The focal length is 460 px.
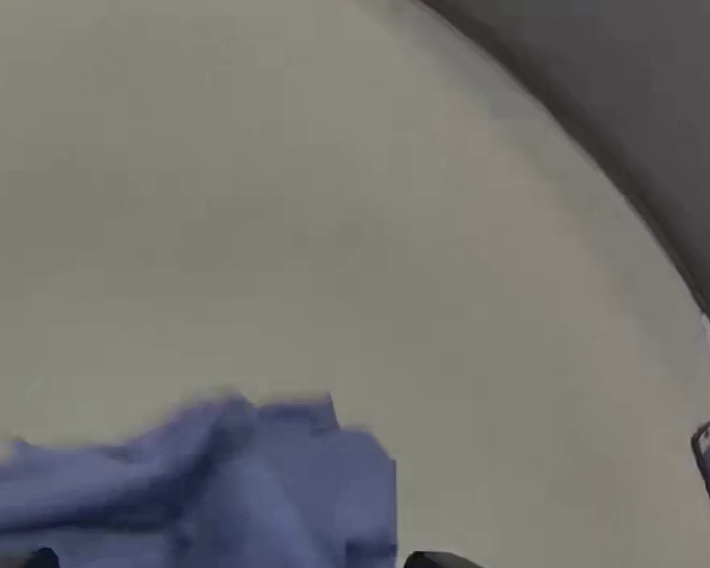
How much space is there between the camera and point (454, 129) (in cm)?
57.6

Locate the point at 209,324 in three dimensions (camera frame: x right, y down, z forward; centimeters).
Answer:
(-8.3, 2.2, 25.5)

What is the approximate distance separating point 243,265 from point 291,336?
0.058m

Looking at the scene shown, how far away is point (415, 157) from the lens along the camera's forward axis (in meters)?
0.479

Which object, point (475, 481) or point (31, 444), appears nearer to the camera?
point (31, 444)

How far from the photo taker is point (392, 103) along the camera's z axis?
54.7 cm

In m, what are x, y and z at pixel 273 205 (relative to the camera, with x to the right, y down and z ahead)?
(-0.059, -0.060, 0.339)

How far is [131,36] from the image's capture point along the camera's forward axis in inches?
17.00

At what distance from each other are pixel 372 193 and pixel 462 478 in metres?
0.243

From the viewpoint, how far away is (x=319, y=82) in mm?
506

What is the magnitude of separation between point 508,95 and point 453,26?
37.4cm

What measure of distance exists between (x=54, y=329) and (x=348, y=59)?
0.528m

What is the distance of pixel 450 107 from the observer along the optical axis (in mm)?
625

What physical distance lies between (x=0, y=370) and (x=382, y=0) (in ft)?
3.453

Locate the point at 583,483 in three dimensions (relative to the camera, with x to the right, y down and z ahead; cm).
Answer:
(18.7, 14.3, 31.7)

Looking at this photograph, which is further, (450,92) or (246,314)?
(450,92)

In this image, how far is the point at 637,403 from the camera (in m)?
0.418

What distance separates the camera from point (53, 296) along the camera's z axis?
0.219 meters

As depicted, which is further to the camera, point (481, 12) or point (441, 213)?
point (481, 12)

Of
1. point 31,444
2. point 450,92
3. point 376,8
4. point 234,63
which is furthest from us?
point 376,8

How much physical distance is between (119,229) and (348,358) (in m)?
0.167

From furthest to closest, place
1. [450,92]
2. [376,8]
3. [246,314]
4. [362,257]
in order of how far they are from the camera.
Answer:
1. [376,8]
2. [450,92]
3. [362,257]
4. [246,314]

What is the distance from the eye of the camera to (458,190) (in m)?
0.476
